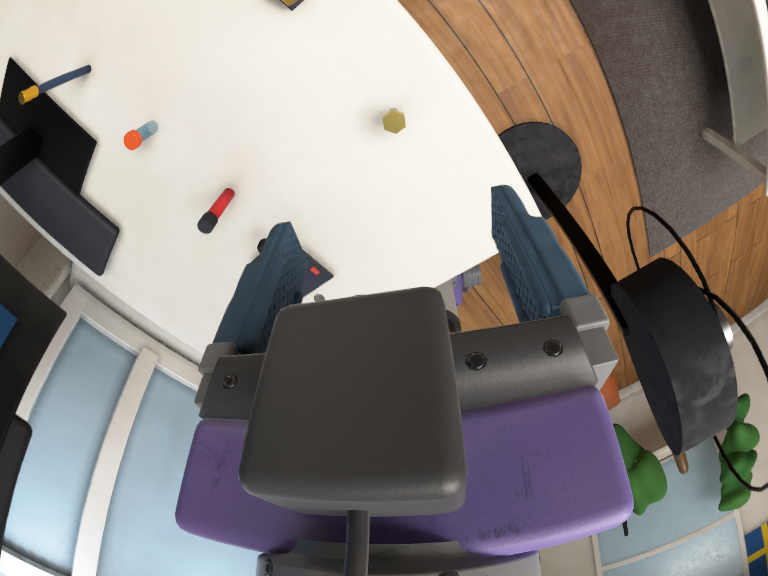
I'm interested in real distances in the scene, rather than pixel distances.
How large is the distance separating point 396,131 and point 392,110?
21 millimetres

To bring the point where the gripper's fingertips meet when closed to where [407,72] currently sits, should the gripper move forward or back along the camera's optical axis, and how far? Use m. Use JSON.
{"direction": "forward", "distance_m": 0.129}

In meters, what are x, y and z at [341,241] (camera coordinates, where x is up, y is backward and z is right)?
(0.062, -0.437, -0.057)

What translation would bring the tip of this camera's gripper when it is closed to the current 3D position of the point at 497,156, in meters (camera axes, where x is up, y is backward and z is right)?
(0.123, -0.192, 0.128)

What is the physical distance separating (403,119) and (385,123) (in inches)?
0.69

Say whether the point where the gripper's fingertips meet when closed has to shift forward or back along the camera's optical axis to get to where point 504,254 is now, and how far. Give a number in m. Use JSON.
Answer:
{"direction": "back", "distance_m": 0.022}

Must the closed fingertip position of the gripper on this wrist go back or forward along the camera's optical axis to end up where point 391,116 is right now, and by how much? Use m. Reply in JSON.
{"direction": "forward", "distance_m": 0.124}

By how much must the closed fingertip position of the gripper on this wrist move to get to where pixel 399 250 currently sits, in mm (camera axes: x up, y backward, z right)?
(22, -292, 17)

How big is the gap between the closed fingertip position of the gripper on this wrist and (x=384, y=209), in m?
0.256

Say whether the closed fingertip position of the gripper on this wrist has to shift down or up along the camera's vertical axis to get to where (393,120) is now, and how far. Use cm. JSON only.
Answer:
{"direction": "up", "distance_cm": 12.8}

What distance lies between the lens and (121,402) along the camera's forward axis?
0.750 meters

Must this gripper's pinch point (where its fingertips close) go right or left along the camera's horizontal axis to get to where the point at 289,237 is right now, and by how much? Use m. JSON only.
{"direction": "left", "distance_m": 0.048}

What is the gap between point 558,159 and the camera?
3.423 feet

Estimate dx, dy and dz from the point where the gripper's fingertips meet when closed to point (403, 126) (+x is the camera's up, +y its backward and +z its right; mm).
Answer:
(123, -131, 14)

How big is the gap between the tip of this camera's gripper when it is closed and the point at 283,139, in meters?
0.255

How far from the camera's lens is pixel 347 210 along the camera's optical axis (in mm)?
403

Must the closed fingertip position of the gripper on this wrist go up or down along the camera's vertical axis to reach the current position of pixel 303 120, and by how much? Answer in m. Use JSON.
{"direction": "up", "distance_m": 0.153}

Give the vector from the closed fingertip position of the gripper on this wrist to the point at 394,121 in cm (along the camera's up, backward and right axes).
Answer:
(12.7, -12.8, 0.6)

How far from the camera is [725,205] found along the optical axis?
107.1 centimetres
